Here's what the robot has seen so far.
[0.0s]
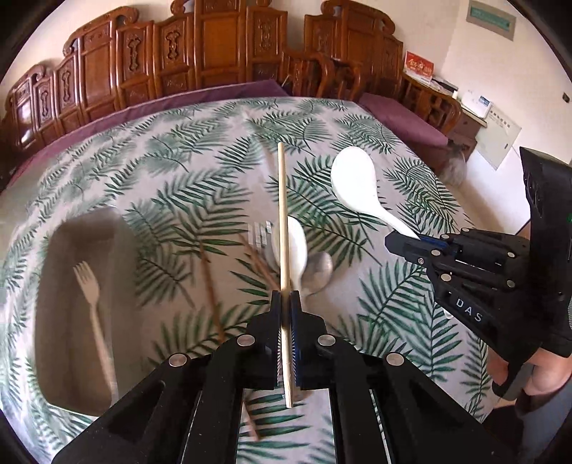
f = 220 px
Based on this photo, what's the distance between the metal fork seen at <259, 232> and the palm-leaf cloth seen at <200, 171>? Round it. 14 cm
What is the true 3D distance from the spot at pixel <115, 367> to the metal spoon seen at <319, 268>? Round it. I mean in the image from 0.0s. 20 cm
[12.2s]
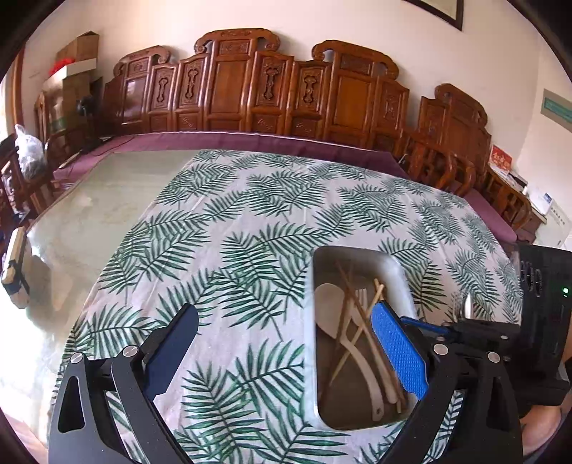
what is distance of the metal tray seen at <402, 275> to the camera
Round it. 24 cm
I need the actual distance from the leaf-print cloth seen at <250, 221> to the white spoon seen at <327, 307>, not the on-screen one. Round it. 20 cm
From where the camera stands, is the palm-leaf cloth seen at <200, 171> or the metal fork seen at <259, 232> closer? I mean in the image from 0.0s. the metal fork
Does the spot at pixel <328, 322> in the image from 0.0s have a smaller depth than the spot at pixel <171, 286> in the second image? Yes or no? yes
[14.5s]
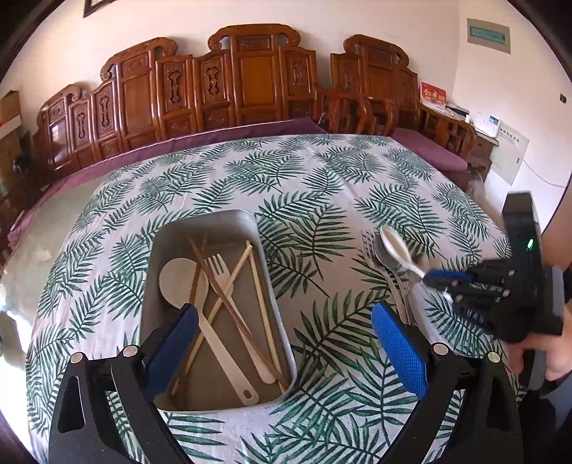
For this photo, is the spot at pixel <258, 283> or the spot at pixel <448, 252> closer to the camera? the spot at pixel <258, 283>
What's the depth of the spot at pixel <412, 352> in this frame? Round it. 7 cm
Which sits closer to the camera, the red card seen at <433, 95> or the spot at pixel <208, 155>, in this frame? the spot at pixel <208, 155>
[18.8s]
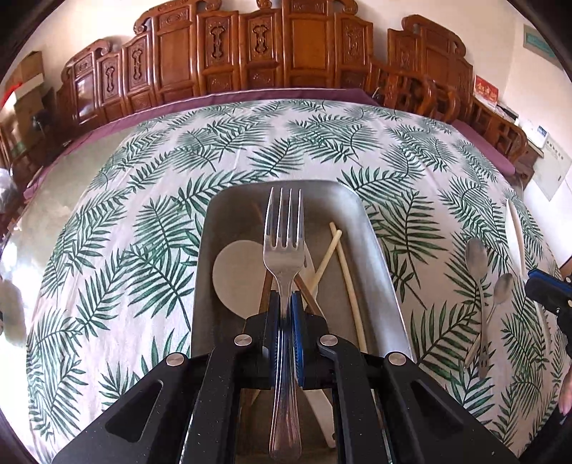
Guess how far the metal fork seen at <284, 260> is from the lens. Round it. 14 cm
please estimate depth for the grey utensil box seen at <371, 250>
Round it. 15 cm
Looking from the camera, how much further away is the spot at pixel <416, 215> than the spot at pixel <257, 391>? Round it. 10 cm
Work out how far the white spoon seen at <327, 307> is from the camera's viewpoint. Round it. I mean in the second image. 23 cm
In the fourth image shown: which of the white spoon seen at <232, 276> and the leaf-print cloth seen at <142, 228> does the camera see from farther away the leaf-print cloth
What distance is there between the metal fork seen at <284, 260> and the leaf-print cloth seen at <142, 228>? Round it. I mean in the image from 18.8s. 18 cm
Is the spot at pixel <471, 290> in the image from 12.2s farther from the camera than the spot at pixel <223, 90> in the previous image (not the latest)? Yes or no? no
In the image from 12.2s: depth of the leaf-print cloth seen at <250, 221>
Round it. 36 cm
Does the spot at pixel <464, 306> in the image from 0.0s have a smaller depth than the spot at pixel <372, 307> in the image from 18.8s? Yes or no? yes
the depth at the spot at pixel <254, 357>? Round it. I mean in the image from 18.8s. 7 cm
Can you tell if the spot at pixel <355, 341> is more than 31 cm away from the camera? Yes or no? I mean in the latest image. no
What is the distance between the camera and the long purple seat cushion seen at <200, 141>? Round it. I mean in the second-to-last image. 89 cm
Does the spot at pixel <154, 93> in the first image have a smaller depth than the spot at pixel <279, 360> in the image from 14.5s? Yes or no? no
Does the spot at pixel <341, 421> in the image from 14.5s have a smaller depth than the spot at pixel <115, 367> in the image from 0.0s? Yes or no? no
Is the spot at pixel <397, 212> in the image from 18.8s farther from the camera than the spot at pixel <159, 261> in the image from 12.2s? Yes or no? no
